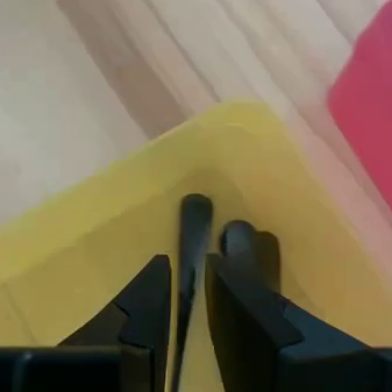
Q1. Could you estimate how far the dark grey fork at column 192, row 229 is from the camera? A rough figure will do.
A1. 21 centimeters

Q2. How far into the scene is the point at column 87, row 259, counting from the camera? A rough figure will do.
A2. 20 centimeters

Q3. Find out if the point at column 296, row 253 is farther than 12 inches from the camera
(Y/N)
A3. N

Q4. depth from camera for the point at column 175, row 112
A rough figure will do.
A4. 23 centimeters

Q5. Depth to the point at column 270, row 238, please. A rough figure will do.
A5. 22 centimeters

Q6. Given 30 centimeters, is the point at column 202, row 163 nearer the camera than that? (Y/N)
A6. Y

